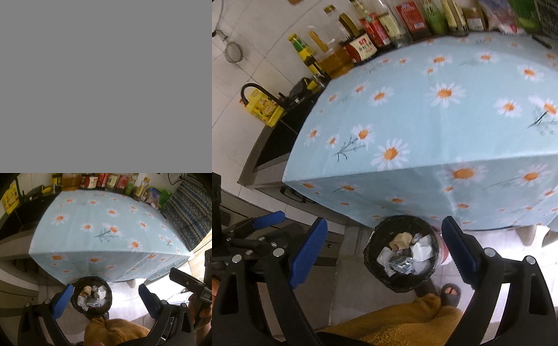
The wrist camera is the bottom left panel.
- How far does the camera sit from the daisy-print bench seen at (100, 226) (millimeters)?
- 221 mm
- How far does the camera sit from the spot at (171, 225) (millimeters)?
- 428 mm
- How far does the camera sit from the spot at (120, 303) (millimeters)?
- 973 mm
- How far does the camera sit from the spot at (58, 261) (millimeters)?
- 209 mm
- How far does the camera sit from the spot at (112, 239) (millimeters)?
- 211 mm
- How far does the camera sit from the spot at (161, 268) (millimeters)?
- 543 mm
